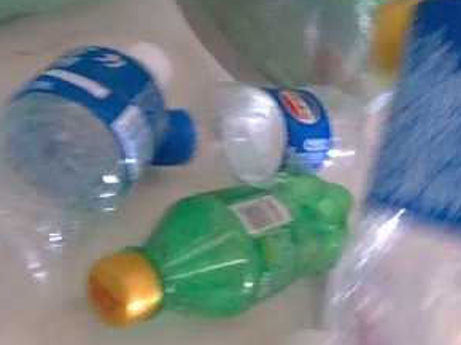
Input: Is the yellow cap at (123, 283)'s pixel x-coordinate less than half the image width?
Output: yes
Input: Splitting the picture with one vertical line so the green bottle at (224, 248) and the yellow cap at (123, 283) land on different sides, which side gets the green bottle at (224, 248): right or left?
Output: right
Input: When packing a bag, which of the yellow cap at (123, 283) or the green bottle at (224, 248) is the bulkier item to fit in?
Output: the green bottle
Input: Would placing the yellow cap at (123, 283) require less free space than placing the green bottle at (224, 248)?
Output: yes
